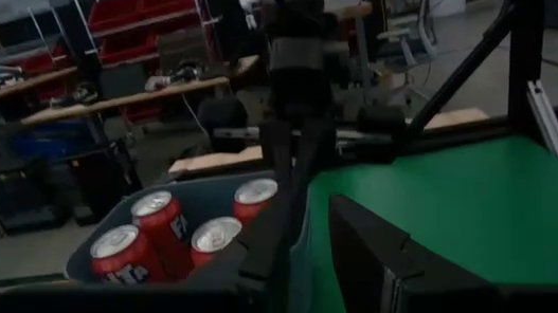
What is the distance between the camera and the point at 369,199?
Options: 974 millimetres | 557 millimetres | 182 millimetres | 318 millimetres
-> 557 millimetres
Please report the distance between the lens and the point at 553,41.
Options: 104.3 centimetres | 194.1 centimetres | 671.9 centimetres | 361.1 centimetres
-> 361.1 centimetres
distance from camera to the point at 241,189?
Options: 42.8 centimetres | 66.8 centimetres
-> 42.8 centimetres
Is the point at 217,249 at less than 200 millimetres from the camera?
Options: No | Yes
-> No
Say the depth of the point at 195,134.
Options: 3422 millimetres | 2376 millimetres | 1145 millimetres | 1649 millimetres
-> 3422 millimetres
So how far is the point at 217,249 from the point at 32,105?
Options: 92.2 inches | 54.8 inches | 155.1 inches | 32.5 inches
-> 155.1 inches
